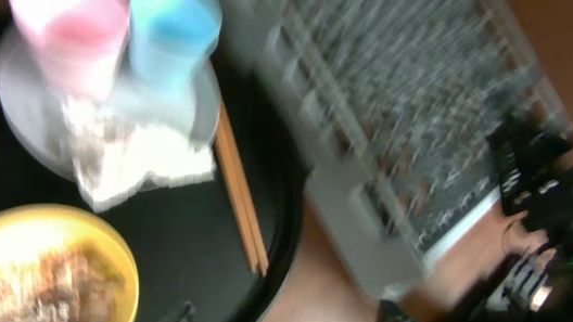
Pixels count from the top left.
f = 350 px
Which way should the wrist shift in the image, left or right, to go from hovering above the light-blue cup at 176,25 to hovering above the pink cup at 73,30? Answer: left
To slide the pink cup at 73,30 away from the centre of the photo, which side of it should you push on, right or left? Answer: right
